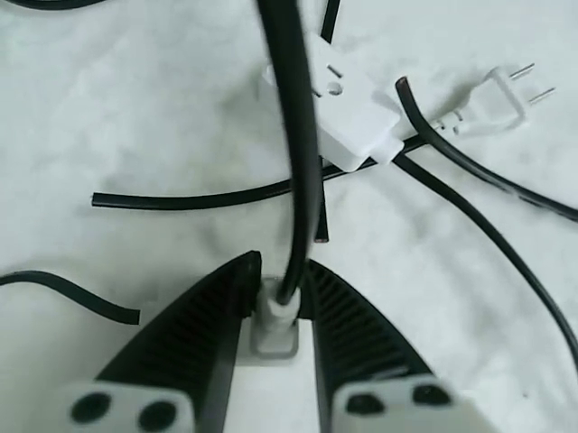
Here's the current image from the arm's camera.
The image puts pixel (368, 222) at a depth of 161 millimeters.
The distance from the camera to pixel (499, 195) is 161 millimeters.
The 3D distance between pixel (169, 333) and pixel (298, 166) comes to 54 millimeters.
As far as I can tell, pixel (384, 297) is 154 millimeters from the camera.
